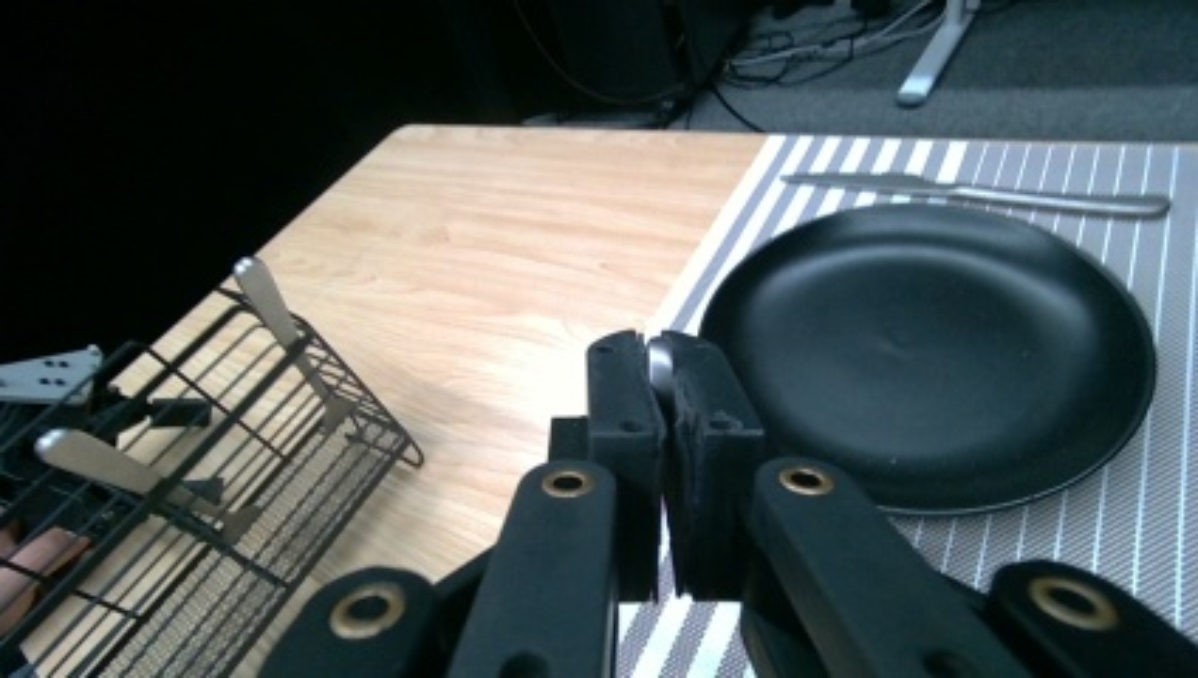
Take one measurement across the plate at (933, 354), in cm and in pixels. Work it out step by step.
True span: about 20.9 cm
Edges: (767, 243), (1109, 458)
Span in pixels = sqrt((1109 - 767)^2 + (458 - 243)^2) = 404 px
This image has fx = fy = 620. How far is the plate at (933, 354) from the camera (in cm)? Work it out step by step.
Depth = focal length * true span / span in pixels = 620 * 20.9 / 404 = 32.1 cm
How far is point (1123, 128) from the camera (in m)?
1.397
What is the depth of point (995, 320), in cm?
33.6
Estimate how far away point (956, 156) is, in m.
0.442
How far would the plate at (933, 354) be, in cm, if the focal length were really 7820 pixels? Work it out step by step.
Depth = focal length * true span / span in pixels = 7820 * 20.9 / 404 = 404.5 cm
